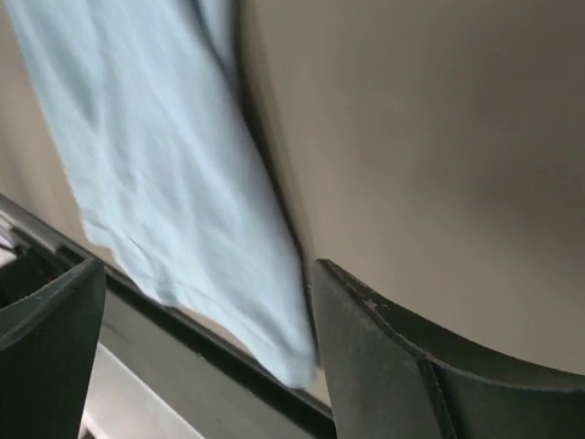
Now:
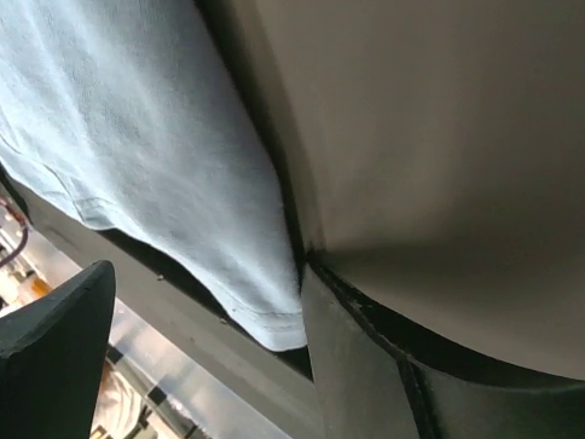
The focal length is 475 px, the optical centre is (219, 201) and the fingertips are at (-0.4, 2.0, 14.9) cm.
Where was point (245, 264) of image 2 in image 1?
[277, 314]
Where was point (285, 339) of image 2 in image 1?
[298, 376]
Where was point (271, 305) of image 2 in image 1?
[291, 346]
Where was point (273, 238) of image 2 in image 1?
[293, 295]
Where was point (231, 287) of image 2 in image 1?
[265, 333]
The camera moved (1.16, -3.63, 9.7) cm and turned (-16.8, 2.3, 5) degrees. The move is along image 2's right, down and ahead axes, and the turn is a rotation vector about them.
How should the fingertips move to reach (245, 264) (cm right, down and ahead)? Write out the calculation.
Match in image 1: (277, 314)
Lens distortion: small
With the camera's turn undone = (277, 314) rotated by (16.8, -2.3, -5) degrees = (260, 168)
Shift in y = 168 − 264 = -96 px
Pixels from centre = 168 − 201 = -33 px
Depth = (focal length × move down − pixels from centre × move ahead) / shift = (475 × (-3.63) − (-33) × 9.7) / (-96) = (-1724.25 − (-320.1)) / (-96) = -1404.15 / (-96) = 14.6 cm
Right of the camera = (x − centre x) × depth / focal length = (245 − 219) × 14.6 / 475 = 0.8 cm
Down from the camera = (y − centre y) × depth / focal length = (264 − 201) × 14.6 / 475 = 1.9 cm
From the fingertips = (right, down, depth) − fingertips = (0.8, 1.9, 14.6) − (-0.4, 2.0, 14.9) = (1.2, -0.1, -0.3) cm
If I closed now, would that point be between the fingertips? yes
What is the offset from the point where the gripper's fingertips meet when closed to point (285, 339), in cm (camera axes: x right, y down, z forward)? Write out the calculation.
Match in image 1: (298, 376)
Lens distortion: small
With the camera's turn undone = (298, 376) rotated by (16.8, -2.3, -5) degrees = (283, 223)
Shift in y = 223 − 339 = -116 px
Pixels from centre = 223 − 201 = 22 px
Depth = (focal length × move down − pixels from centre × move ahead) / shift = (475 × (-3.63) − 22 × 9.7) / (-116) = (-1724.25 − 213.4) / (-116) = -1937.65 / (-116) = 16.7 cm
Right of the camera = (x − centre x) × depth / focal length = (285 − 219) × 16.7 / 475 = 2.3 cm
Down from the camera = (y − centre y) × depth / focal length = (339 − 201) × 16.7 / 475 = 4.9 cm
From the fingertips = (right, down, depth) − fingertips = (2.3, 4.9, 16.7) − (-0.4, 2.0, 14.9) = (2.7, 2.9, 1.8) cm
If I closed now, would that point be between the fingertips? no
